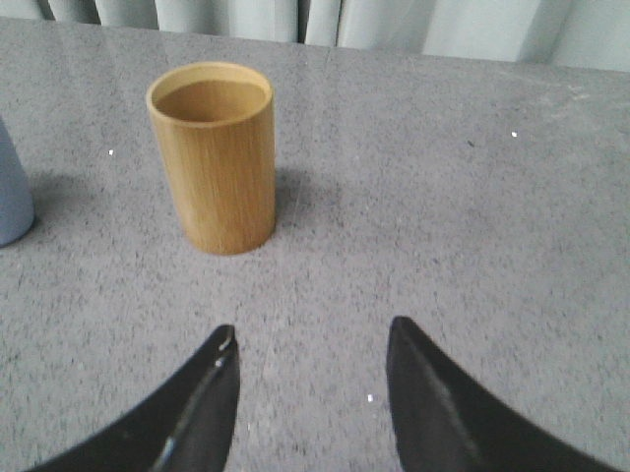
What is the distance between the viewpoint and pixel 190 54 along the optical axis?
0.615 meters

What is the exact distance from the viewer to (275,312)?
35.4 cm

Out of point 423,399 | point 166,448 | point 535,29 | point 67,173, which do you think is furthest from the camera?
point 535,29

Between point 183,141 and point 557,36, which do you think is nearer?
point 183,141

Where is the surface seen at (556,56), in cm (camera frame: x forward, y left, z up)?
(66.1, -33.1, 22.7)

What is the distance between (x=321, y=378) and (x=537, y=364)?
149mm

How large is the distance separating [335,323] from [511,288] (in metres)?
0.143

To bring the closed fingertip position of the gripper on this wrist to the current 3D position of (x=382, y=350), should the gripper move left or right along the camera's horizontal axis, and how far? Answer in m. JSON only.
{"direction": "right", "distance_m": 0.046}

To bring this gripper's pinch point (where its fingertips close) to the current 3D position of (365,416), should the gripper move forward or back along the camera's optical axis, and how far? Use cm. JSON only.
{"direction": "forward", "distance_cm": 18.8}

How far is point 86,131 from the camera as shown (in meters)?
0.498

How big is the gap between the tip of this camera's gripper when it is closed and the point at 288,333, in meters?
0.231

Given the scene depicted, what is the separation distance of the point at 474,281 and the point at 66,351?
0.300 metres

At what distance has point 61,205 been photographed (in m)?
0.424

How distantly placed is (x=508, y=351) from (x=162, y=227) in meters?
0.284

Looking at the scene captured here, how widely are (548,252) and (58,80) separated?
1.793 ft

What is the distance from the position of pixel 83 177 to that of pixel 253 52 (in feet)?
0.933

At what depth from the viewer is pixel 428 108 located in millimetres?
552

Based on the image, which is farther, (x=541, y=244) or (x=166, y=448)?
(x=541, y=244)

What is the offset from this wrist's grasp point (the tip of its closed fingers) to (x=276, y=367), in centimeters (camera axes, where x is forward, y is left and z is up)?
(20.9, 2.7, -6.4)

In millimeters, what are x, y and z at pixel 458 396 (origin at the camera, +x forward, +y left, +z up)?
(79, -24, -28)

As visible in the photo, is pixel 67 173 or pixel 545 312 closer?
pixel 545 312

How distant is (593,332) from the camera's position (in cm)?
35.3

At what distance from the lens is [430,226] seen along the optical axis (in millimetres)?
423

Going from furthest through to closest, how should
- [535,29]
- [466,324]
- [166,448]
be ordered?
[535,29] > [466,324] > [166,448]

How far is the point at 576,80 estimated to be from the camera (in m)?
0.608

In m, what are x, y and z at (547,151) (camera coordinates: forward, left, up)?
(0.503, -0.243, 0.075)

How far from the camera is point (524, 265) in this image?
39.6 centimetres
